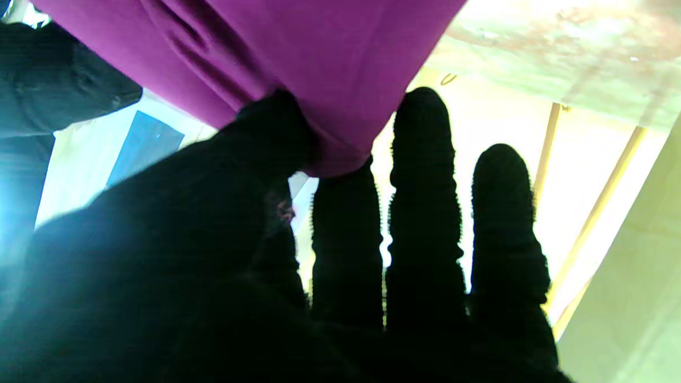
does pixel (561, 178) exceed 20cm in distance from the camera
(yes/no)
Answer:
Yes.
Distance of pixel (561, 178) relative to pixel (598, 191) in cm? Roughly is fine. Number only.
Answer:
5
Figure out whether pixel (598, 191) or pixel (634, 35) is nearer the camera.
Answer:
pixel (634, 35)
